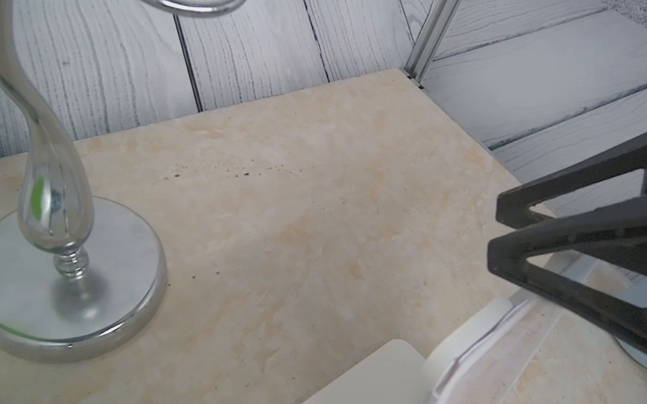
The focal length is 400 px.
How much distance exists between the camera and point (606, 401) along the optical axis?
429 mm

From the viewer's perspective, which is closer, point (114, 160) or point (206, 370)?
point (206, 370)

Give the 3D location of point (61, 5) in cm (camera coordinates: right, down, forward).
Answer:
(-23.3, -16.1, 36.3)

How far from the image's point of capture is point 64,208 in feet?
0.870

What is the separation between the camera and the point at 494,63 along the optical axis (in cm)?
70.1

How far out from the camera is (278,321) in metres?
0.365

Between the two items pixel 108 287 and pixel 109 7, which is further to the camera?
pixel 109 7

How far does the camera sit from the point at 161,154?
451 mm

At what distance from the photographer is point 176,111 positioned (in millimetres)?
510

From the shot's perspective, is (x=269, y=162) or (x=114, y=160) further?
(x=269, y=162)

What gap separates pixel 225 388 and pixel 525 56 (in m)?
0.630

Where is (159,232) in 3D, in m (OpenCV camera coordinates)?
(-0.162, 0.030, 0.386)

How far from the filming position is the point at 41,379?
0.272 meters

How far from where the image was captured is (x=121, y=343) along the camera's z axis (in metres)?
0.305

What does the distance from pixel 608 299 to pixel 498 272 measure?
39mm

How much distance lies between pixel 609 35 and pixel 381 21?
1.001 ft

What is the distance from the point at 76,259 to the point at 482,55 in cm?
66.6

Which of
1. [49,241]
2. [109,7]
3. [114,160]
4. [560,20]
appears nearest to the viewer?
[49,241]

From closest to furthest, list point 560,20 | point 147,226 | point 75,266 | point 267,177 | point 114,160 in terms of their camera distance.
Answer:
point 75,266 → point 147,226 → point 114,160 → point 267,177 → point 560,20

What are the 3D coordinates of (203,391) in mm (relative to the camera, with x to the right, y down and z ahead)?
(-97, 144, 305)

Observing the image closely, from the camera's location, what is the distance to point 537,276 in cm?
16.7

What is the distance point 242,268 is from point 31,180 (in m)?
0.192

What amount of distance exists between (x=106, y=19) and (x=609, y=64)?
0.629 meters
